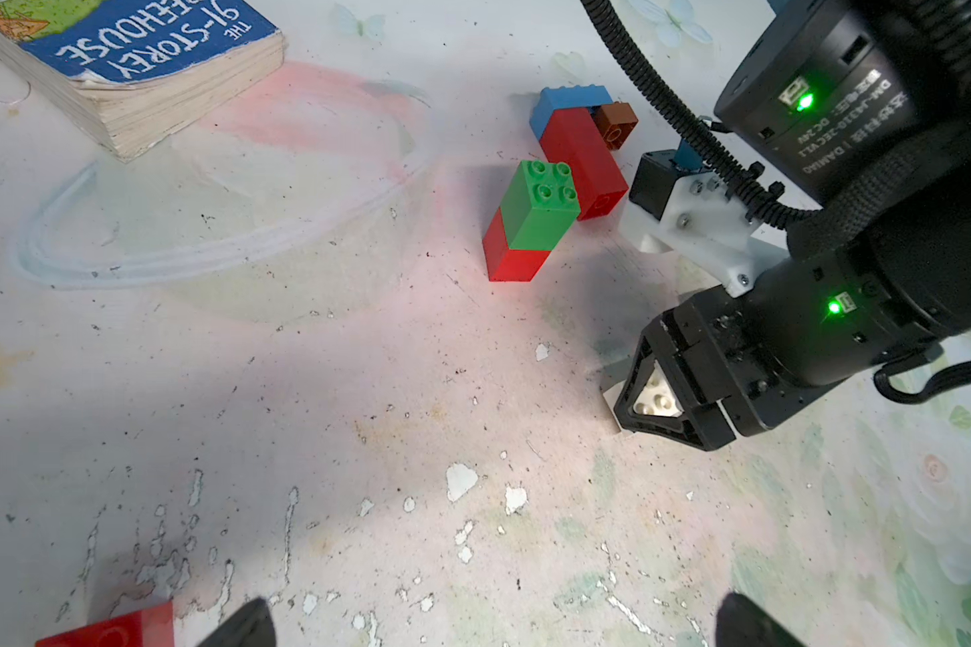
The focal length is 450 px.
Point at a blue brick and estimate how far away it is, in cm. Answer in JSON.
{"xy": [592, 94], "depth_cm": 37.3}
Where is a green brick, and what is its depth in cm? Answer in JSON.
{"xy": [538, 206], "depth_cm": 25.5}
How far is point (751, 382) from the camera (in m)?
0.21
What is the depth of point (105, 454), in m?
0.21
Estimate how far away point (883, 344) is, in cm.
16.9
